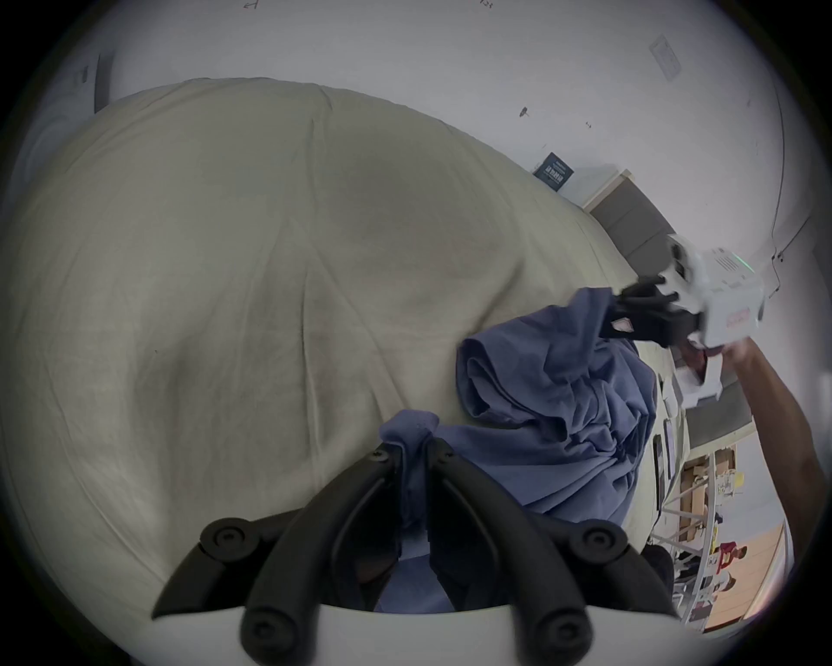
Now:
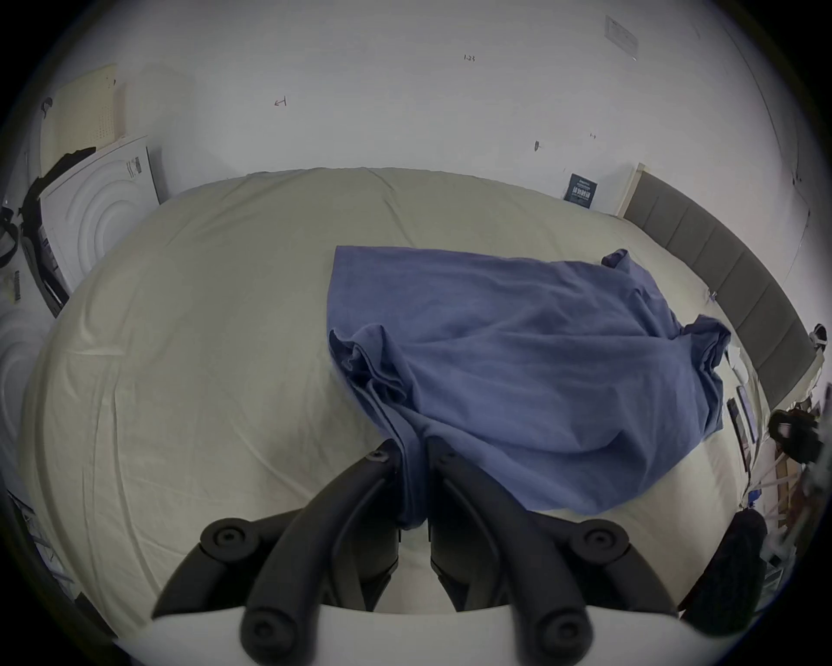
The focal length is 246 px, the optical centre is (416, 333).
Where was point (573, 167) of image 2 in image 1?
[554, 146]
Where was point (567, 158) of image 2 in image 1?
[551, 136]
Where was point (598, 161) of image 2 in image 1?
[583, 151]
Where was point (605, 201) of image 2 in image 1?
[575, 190]
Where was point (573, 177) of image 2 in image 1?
[551, 156]
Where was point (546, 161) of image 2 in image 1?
[527, 131]
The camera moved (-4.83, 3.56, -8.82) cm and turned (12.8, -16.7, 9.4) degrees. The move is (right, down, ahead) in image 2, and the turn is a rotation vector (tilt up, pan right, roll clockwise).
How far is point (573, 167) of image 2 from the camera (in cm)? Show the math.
In image 1: (554, 146)
Lens distortion: too large to triangulate
Depth by eye ~ 78.5 cm
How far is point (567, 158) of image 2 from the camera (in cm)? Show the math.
In image 1: (551, 136)
Lens distortion: too large to triangulate
Depth by eye ~ 75.9 cm
